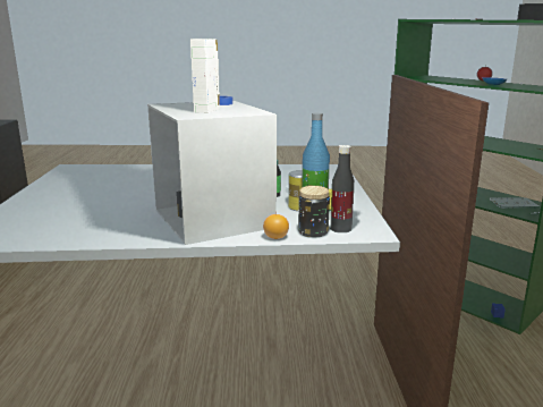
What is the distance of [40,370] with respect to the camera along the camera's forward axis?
2.058 meters

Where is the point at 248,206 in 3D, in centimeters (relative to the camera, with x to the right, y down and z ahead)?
(-5.7, 0.8, 129.7)

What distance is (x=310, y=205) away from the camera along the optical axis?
1.253 metres

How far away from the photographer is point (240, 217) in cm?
129.5

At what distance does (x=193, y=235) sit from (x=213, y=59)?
1.448 ft

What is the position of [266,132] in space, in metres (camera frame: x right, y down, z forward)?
(-0.010, -0.181, 1.256)

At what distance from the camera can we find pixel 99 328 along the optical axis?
91.57 inches

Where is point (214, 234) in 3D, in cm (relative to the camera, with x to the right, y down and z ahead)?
(-14.1, 7.7, 127.7)

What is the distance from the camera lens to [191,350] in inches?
84.33

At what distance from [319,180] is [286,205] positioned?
20.6 centimetres

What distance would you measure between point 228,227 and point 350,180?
33.7 centimetres

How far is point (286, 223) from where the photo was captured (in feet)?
4.130

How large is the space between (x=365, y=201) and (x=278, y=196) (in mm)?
282

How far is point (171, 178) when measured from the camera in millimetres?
1473

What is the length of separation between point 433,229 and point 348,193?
36.8 centimetres

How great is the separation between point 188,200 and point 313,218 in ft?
1.018

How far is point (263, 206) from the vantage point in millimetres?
1316

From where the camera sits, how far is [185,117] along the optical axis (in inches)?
46.95
